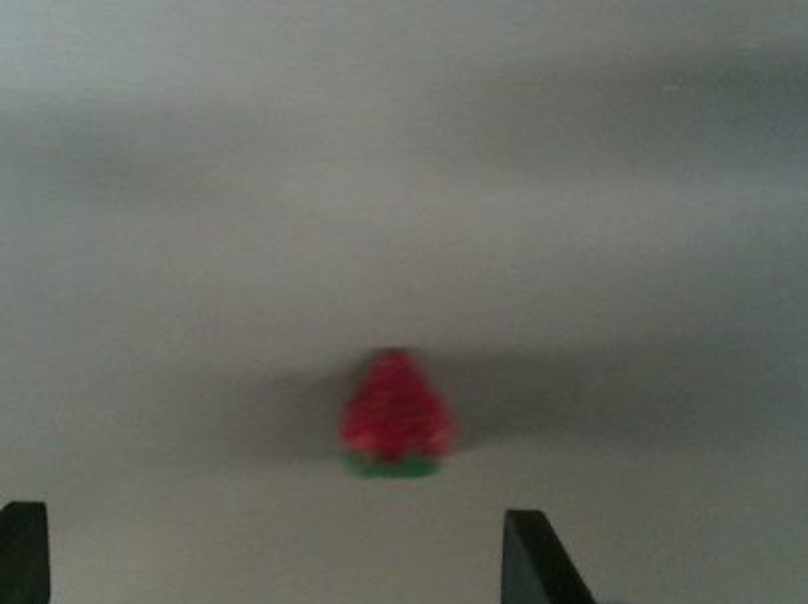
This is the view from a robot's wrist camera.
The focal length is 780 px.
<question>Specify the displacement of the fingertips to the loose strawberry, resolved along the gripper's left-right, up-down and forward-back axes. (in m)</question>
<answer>0.03 metres to the right, 0.01 metres up, 0.06 metres forward</answer>
